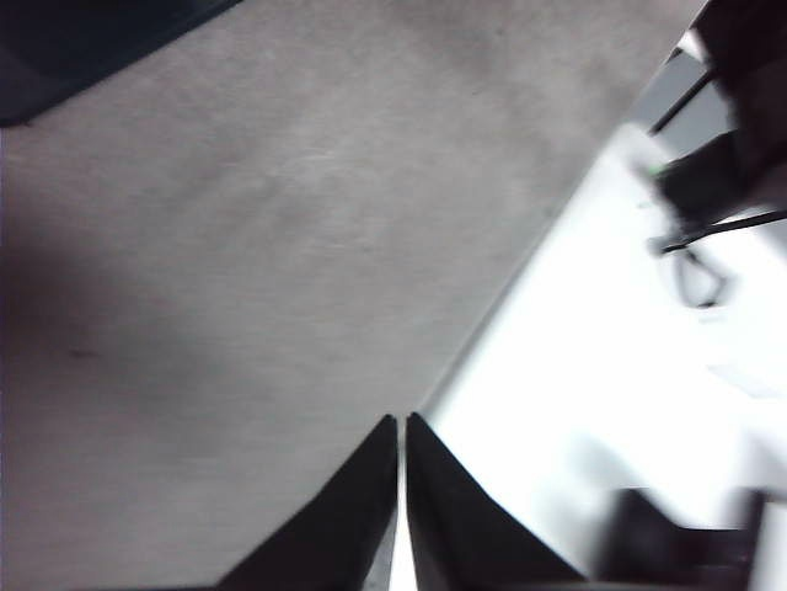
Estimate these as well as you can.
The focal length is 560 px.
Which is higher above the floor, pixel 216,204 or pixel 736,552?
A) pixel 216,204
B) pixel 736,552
B
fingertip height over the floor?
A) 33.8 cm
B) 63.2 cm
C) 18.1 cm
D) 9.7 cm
C
